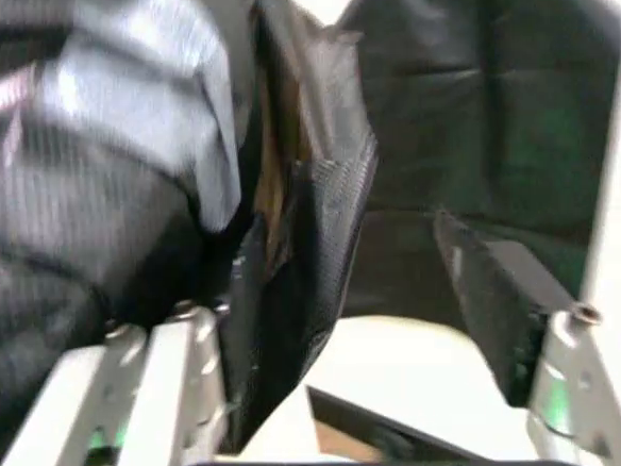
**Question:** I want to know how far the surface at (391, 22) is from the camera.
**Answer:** 13.7 in

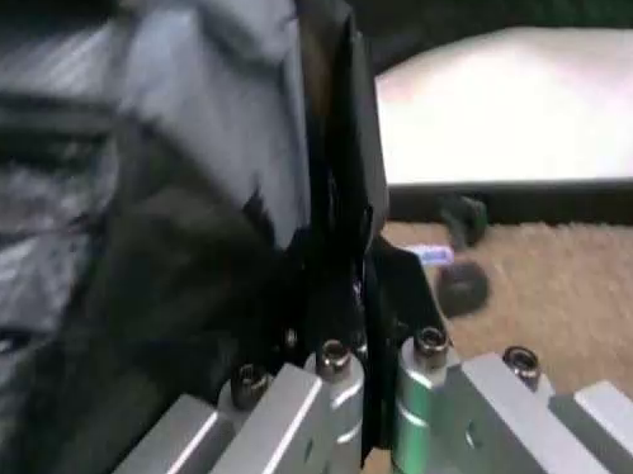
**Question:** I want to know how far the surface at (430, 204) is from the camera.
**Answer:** 22.1 in

